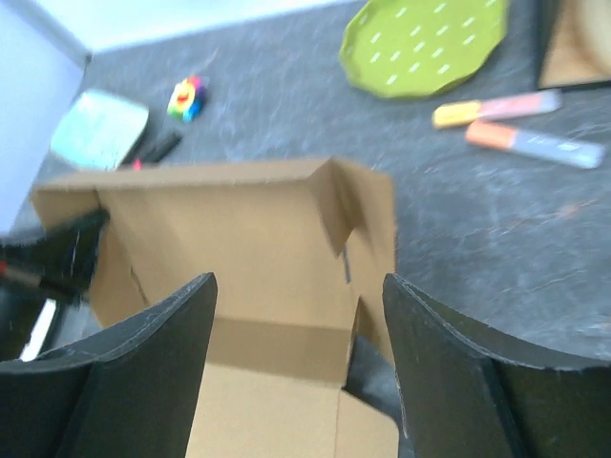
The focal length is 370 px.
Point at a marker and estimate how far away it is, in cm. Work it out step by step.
Position in the image: (584, 155)
Edges: (533, 156), (537, 133)
Apparent size = √((537 - 533)² + (156 - 133)²) = 23 px
True size ≈ 2.3 cm
Distance = focal length × true size / apparent size = 370 × 2.3 / 23 = 37.0 cm
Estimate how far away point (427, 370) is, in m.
0.10
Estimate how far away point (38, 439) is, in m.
0.06
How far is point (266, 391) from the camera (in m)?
0.38
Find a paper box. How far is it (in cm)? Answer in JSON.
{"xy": [293, 236], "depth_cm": 32.7}
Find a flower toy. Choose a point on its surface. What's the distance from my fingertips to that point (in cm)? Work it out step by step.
Where the fingertips would meet: at (298, 282), depth ≈ 14.9 cm
Flower toy: at (187, 100), depth ≈ 57.9 cm
Forward = object depth - fingertip depth = 57.9 - 14.9 = 43.0 cm
Right of the fingertips ≈ -17.9 cm
Down from the fingertips ≈ -22.2 cm
Total distance = √(forward² + right² + down²) = √(43.0² + (-17.9)² + (-22.2)²) = 51.6 cm
